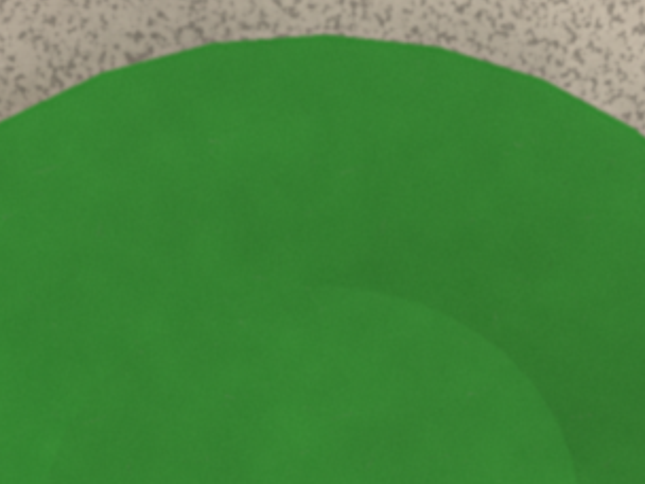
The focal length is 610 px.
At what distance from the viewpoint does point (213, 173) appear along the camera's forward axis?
11.1 centimetres

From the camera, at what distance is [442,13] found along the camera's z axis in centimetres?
12.3

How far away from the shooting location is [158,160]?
0.108m

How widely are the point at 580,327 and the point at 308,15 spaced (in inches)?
3.24

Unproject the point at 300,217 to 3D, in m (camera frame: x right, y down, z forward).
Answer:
(-0.004, -0.005, 0.117)

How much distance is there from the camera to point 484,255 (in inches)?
4.77

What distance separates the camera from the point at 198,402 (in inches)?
5.01

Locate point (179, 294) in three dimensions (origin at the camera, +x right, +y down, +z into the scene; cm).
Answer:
(-2.9, 1.0, 12.2)

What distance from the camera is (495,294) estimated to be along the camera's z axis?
12.5 cm

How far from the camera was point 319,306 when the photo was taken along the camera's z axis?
12.6cm

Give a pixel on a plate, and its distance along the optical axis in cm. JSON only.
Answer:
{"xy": [300, 398], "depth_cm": 12.9}

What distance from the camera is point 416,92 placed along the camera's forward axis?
0.351 feet
